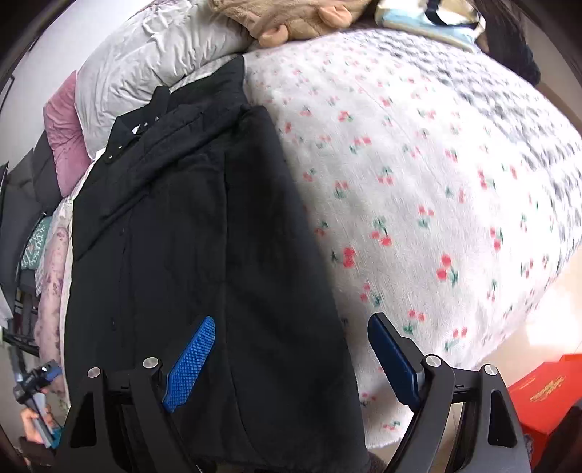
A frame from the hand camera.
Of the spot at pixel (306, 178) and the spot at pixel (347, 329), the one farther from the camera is the spot at pixel (306, 178).
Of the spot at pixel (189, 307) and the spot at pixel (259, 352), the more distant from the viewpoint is the spot at pixel (189, 307).
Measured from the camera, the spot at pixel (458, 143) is 11.6 centimetres away.
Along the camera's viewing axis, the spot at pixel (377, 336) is 9.5 centimetres out.
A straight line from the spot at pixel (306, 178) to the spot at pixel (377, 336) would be 11.8 centimetres long.
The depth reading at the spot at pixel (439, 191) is 11.3 centimetres.
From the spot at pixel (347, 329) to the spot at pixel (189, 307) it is 14.9 centimetres.
